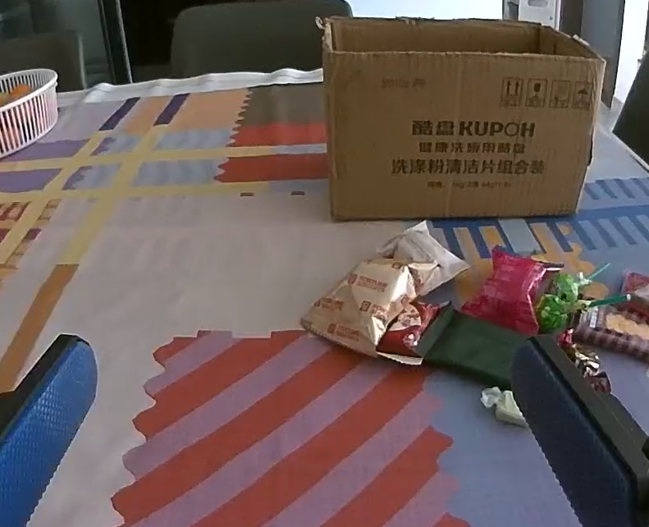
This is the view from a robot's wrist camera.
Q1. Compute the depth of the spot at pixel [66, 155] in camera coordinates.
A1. I'd estimate 59.0 cm.

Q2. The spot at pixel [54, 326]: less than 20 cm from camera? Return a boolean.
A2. False

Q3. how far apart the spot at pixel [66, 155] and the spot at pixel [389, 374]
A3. Around 51.5 cm, point to point.

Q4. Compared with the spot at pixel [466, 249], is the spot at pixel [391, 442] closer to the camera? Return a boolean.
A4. True

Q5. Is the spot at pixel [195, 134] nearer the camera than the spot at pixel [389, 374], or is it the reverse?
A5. The spot at pixel [389, 374] is closer.

